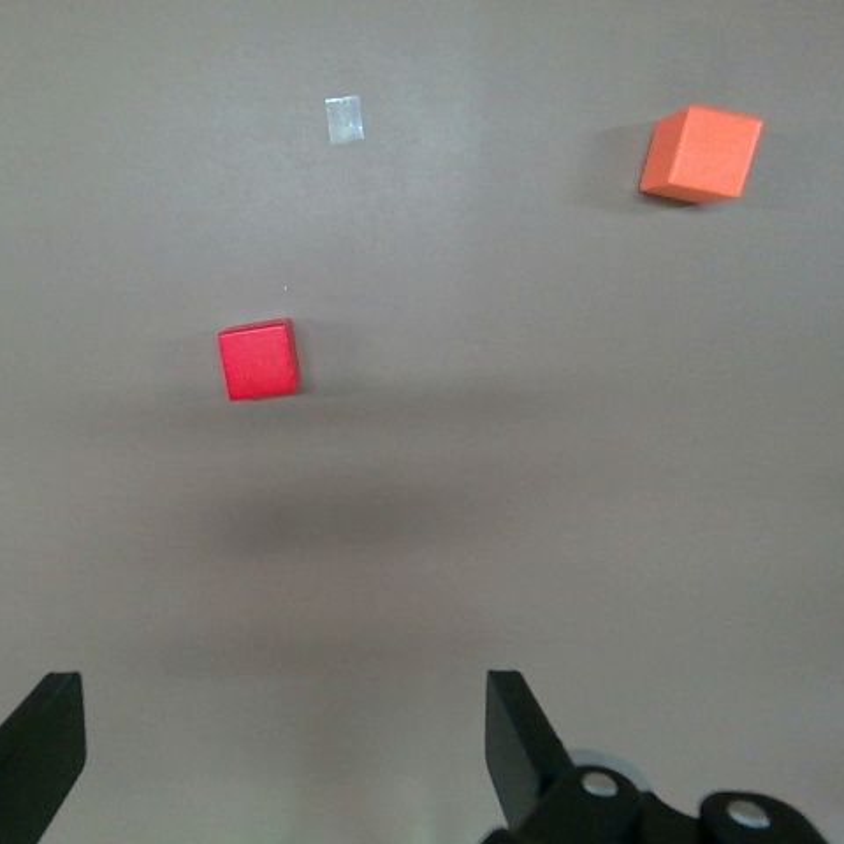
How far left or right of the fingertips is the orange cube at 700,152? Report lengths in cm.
25.3 cm right

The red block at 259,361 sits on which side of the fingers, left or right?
left

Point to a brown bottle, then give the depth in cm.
no brown bottle visible

